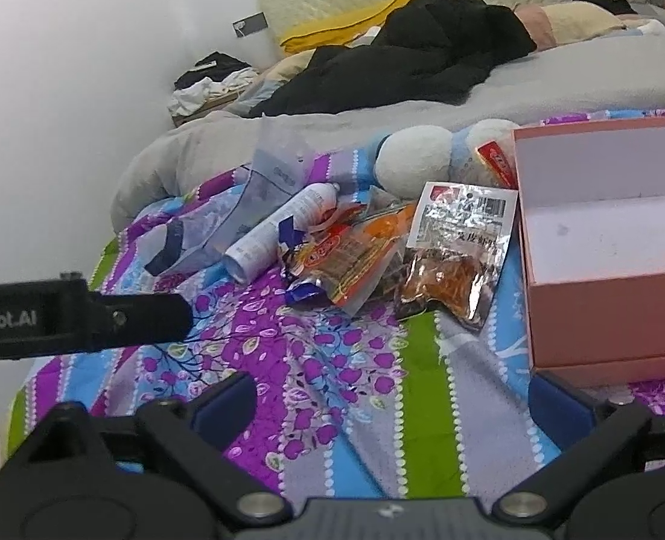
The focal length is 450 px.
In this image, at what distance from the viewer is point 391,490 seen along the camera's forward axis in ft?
1.030

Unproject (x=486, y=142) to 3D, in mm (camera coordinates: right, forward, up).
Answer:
(199, 549, 169)

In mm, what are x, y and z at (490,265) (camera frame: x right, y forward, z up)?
(172, 470, 5)

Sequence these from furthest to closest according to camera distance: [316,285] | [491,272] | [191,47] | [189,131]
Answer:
[191,47], [189,131], [316,285], [491,272]

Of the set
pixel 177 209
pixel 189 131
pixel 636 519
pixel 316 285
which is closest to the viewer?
pixel 636 519

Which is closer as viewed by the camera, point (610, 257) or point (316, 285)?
point (610, 257)

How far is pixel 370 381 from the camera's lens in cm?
40.8

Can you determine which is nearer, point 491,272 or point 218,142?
point 491,272

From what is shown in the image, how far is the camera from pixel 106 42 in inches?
58.09

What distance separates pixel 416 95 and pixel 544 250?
531mm

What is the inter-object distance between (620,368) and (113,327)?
0.348 m

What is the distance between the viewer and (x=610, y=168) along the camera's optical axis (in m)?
0.485

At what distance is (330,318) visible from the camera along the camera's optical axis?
1.708 feet

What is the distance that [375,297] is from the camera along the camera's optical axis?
0.528 metres

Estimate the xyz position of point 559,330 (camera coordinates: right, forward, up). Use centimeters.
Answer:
(16.6, 29.9, -4.6)

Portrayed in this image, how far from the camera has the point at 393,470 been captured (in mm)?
328

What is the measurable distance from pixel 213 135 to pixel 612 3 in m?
1.342

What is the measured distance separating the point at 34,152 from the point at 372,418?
1.362 meters

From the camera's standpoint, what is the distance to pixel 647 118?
432mm

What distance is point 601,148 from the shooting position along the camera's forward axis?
1.558 feet

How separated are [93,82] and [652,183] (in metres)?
1.737

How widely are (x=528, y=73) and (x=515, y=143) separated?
0.473 m

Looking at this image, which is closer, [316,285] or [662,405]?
[662,405]
